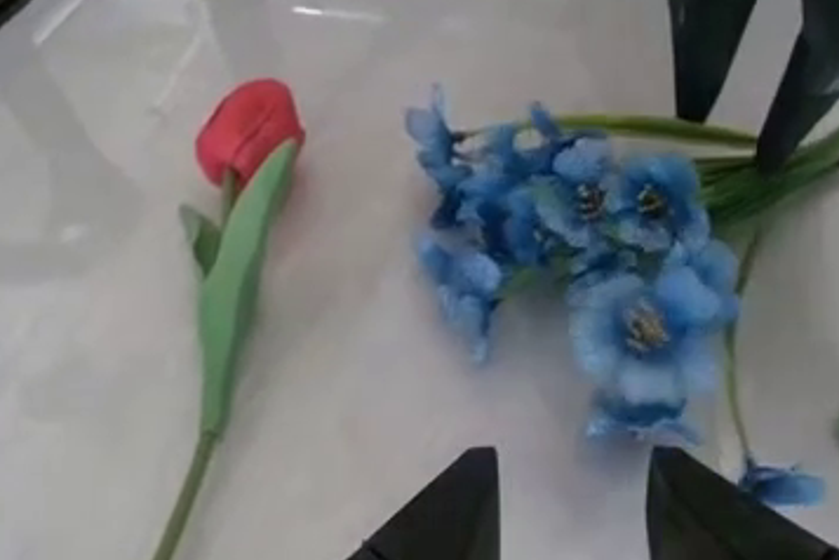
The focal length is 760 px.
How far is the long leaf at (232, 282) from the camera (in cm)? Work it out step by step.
Actual span ≈ 8.4 cm
Opposite edges: (202, 401), (265, 158)
Span in pixels = √((265 − 202)² + (401 − 158)²) = 251 px
Distance = focal length × actual span ÷ span in pixels = 760 × 8.4 ÷ 251 = 25.4 cm
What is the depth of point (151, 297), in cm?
26.2
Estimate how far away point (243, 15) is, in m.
0.370
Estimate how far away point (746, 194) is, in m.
0.277
